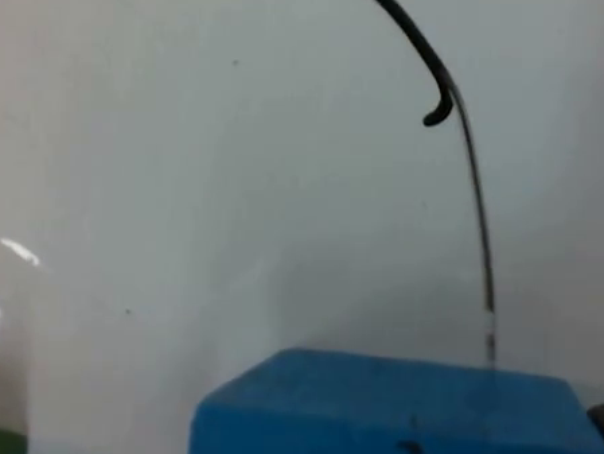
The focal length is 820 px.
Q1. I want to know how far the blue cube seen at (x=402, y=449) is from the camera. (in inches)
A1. 3.8

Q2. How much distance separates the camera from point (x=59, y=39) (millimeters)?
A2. 163

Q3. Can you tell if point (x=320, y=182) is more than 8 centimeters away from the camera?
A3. yep

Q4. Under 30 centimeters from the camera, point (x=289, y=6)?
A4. yep

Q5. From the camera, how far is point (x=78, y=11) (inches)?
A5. 6.4

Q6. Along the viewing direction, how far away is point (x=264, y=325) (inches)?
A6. 6.0

